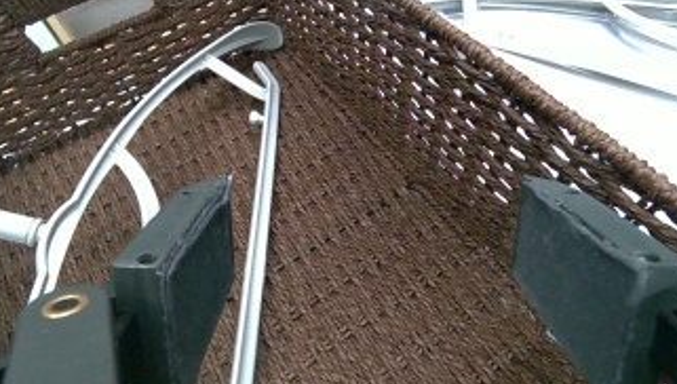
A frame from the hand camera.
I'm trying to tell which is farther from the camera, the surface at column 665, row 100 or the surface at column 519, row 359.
The surface at column 665, row 100
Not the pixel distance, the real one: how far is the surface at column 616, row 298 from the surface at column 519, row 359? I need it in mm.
Approximately 163 mm
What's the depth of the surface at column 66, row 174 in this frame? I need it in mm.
Approximately 313 mm
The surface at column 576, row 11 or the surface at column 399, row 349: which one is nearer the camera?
The surface at column 399, row 349
